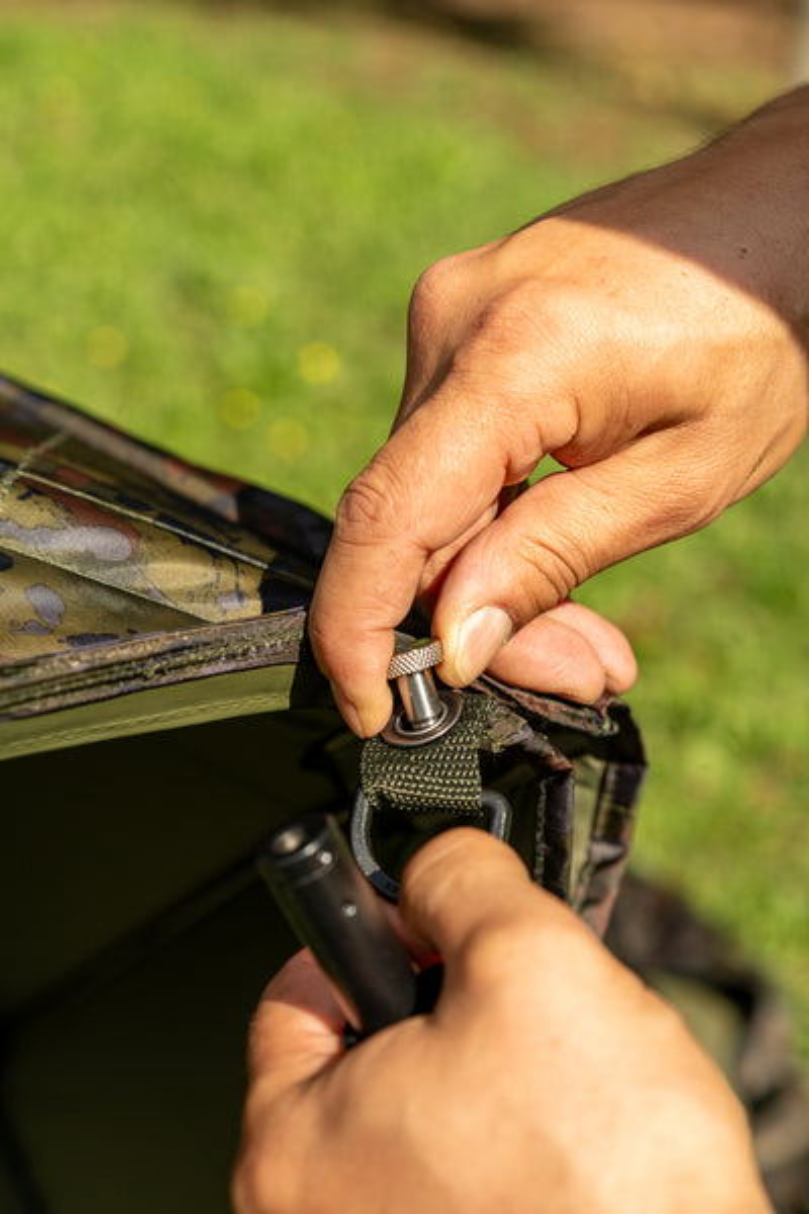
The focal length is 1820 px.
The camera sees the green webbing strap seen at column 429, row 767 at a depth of 0.356 metres.
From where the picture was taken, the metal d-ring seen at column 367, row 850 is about 0.361 metres away.
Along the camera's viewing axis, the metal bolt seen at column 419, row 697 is 0.368 metres out.
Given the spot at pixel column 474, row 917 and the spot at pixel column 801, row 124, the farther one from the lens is the spot at pixel column 801, row 124.
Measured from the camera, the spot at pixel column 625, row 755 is 0.398 metres away.
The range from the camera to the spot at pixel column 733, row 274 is 0.416 metres.
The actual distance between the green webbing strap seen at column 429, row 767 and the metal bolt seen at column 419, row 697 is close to 0.018 metres.
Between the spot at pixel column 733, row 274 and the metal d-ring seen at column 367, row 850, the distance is 0.159 metres.
